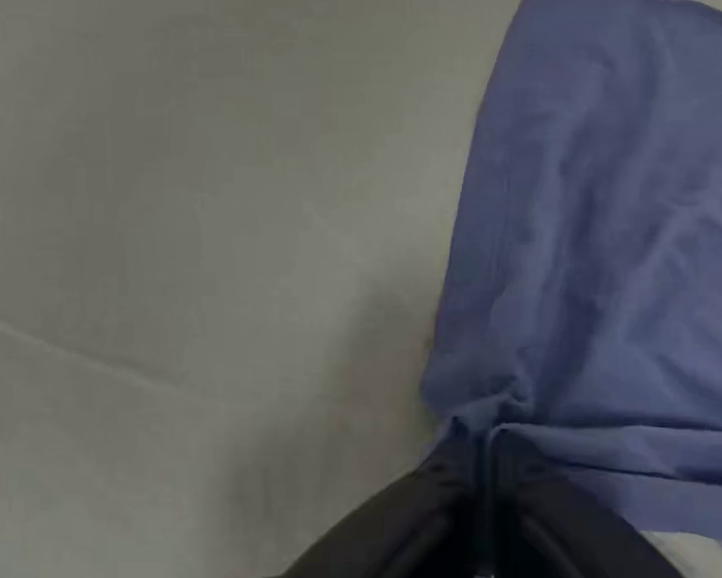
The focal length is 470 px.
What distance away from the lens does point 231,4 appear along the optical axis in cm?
29.2

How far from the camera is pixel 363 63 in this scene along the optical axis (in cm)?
25.0

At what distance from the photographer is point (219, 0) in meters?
0.297

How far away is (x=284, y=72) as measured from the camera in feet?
0.809

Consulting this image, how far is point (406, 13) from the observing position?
28.4 centimetres

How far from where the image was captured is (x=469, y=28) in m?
0.274
